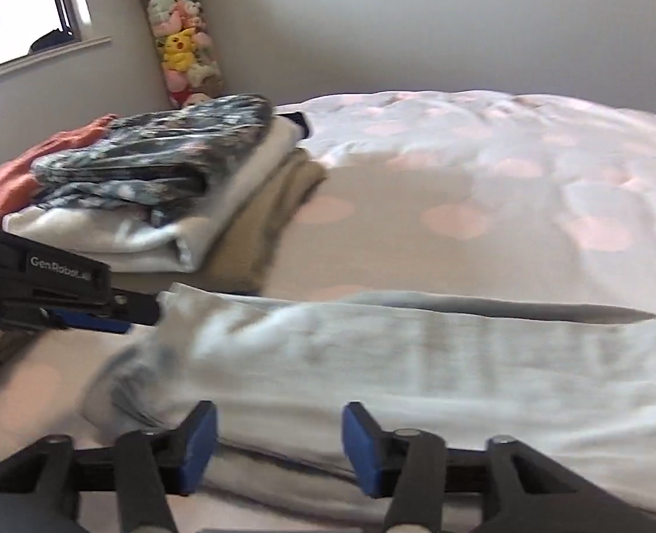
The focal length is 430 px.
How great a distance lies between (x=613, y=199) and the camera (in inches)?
17.15

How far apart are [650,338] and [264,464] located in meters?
0.28

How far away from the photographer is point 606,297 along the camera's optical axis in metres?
0.30

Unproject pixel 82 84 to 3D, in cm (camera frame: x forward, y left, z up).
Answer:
(148.8, 97.8, 77.9)

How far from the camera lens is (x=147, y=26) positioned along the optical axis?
1740 mm

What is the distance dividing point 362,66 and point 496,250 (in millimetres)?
1599

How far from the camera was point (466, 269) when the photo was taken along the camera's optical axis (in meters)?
0.36

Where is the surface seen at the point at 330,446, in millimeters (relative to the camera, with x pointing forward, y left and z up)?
(208, -2, -90)

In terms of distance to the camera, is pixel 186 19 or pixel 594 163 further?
pixel 186 19

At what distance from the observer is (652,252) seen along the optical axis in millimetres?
339

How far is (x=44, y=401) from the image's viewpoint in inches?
11.40

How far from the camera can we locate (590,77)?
1.39 metres

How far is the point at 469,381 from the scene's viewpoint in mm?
244

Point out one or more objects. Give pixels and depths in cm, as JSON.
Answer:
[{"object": "dotted bedcover", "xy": [523, 194], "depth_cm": 46.7}, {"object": "light grey garment", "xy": [435, 370], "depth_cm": 25.1}]

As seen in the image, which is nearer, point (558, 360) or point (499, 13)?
point (558, 360)

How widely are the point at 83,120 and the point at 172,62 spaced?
1.673ft

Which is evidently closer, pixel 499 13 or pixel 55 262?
pixel 55 262

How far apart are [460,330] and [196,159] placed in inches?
9.65
